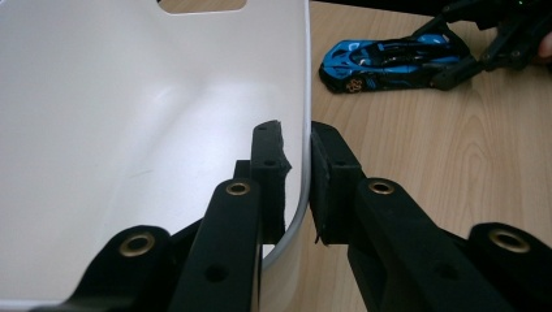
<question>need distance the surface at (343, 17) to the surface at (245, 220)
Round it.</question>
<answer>Approximately 41 centimeters.</answer>
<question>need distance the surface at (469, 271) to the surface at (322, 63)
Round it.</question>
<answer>Approximately 30 centimeters.</answer>
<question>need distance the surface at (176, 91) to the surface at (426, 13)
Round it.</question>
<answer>Approximately 40 centimeters.</answer>
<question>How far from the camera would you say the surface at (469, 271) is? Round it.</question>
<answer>5 centimeters, roughly.</answer>
